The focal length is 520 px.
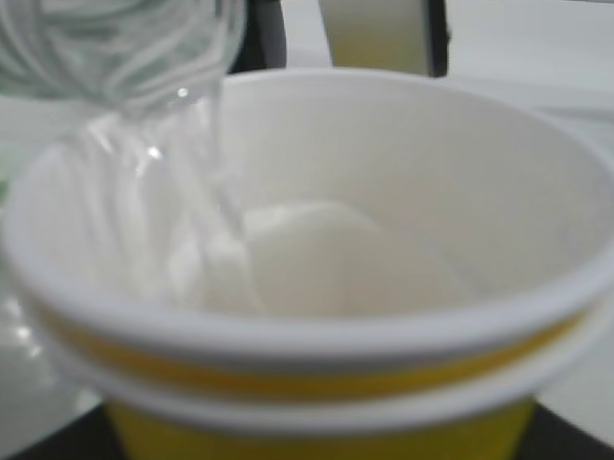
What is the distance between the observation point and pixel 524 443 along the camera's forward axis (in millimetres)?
70

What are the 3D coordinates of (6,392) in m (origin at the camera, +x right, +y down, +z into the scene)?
(-0.093, 0.050, 0.163)

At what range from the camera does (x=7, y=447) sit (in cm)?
14.9

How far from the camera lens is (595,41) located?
418 millimetres

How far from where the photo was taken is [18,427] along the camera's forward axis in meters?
0.154

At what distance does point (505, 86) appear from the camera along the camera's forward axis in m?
0.348

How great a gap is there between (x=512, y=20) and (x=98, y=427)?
1.646ft

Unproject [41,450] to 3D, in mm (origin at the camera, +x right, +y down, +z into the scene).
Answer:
(-33, 28, 67)

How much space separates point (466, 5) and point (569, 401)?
1.491ft

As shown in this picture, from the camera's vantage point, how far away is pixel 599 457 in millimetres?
67

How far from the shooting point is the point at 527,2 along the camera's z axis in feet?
1.701

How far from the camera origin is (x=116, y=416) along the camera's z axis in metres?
0.075

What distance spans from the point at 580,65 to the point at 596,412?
304mm

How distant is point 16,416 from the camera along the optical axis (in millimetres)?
156

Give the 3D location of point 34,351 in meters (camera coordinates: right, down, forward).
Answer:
(-0.091, 0.040, 0.176)
